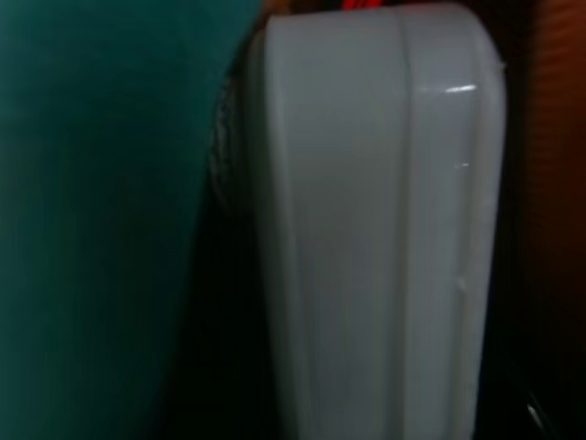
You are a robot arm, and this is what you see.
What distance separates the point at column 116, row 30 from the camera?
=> About 0.038 m.
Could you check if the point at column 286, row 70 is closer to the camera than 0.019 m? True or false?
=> False.
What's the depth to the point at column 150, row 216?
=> About 0.044 m.
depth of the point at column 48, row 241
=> About 0.038 m.
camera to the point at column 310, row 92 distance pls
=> About 0.052 m.
